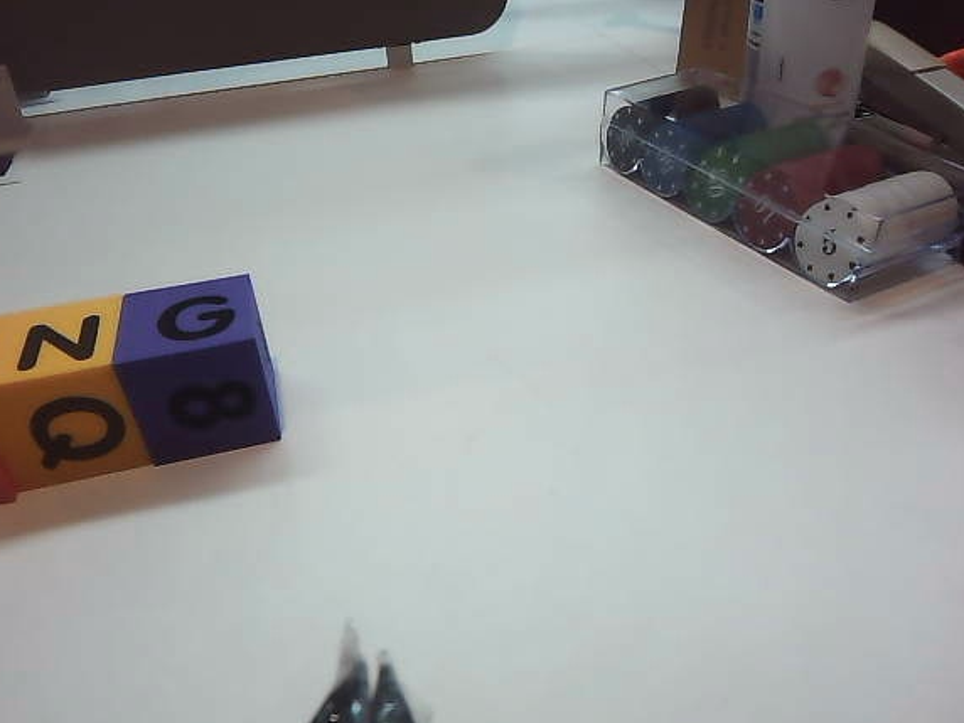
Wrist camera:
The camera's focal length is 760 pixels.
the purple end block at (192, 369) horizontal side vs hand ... left
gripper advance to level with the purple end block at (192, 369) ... 18 cm
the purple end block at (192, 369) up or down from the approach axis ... down
